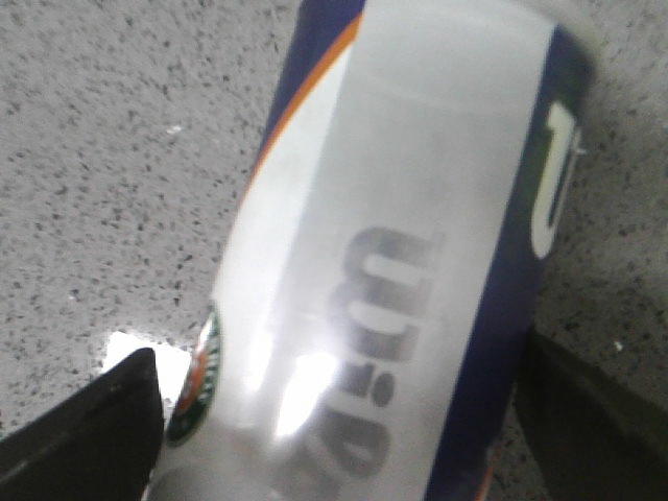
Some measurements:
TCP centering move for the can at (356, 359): 2 millimetres to the right, 19 millimetres up
